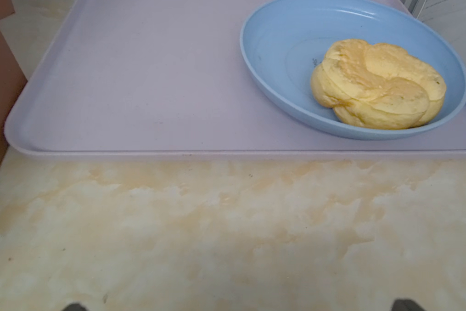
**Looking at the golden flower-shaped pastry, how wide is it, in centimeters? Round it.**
9

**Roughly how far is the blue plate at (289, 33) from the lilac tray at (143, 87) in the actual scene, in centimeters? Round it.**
15

